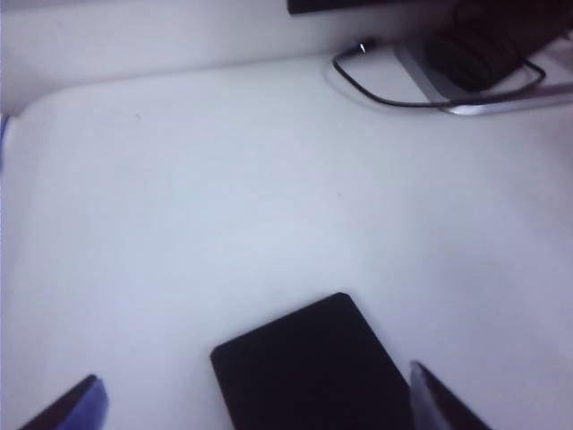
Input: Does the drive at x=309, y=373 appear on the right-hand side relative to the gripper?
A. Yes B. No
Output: A.
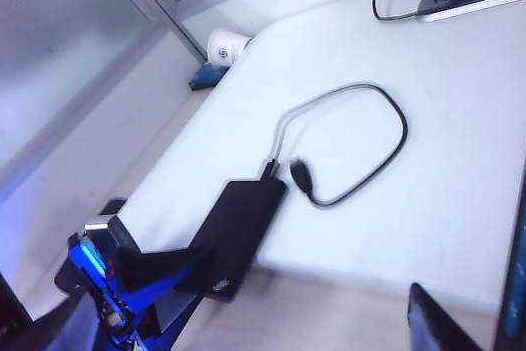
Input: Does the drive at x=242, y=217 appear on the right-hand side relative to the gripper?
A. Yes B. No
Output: B.
